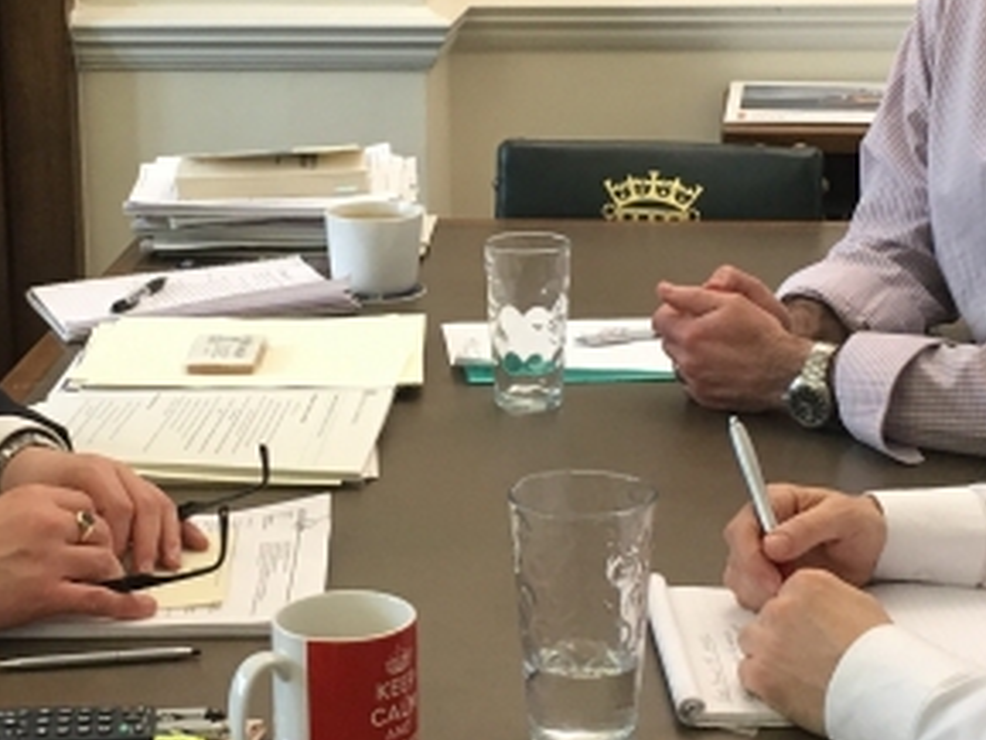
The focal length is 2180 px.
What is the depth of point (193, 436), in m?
1.833
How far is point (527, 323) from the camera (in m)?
1.943
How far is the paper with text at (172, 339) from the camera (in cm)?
208.0
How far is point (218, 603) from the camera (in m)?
1.520
